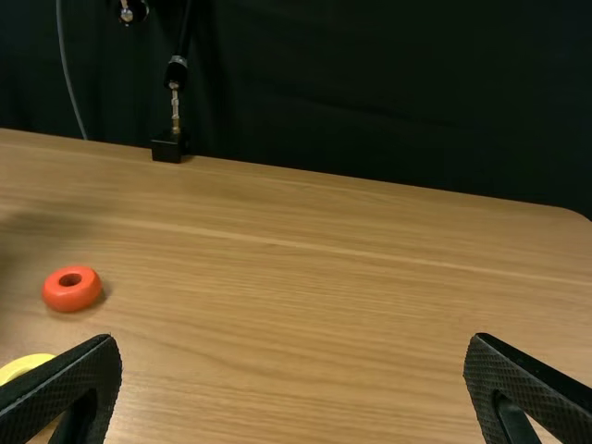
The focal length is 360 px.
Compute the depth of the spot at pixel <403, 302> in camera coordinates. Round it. 36 cm.
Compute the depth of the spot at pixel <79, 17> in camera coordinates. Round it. 61 cm.
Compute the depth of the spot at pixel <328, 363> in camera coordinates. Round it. 28 cm.
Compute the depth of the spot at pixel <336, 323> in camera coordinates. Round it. 32 cm.
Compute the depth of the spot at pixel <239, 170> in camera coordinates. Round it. 58 cm.
